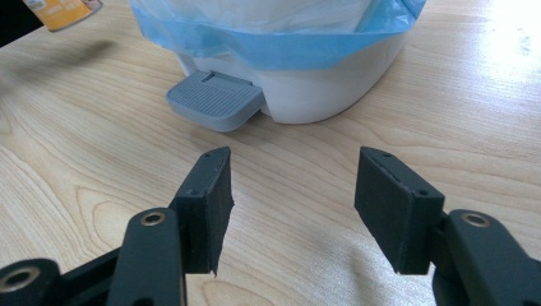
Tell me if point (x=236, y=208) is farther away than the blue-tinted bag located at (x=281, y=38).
Yes
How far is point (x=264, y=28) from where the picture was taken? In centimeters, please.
12.4 cm
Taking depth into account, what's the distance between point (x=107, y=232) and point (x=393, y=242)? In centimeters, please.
15.8 cm
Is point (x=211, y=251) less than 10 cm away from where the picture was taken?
Yes
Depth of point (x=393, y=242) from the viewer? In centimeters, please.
7.9 cm
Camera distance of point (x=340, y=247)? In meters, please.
0.130 m
